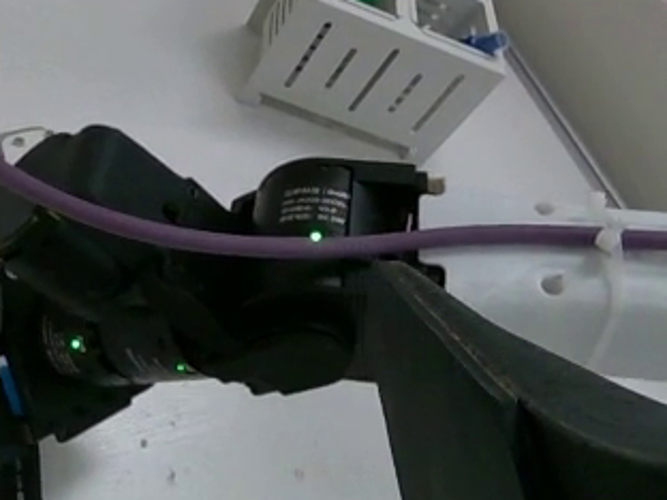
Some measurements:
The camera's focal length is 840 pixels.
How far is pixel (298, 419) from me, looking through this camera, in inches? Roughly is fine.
about 23 inches
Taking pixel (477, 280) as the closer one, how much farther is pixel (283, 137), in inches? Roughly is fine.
about 16 inches
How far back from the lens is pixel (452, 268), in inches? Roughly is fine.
about 12 inches
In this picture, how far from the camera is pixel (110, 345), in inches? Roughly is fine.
about 14 inches
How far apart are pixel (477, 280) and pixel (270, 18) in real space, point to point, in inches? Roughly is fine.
about 19 inches
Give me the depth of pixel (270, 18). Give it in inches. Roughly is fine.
about 29 inches
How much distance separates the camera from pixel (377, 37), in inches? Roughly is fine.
about 26 inches
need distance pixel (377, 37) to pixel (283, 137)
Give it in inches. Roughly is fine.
about 5 inches
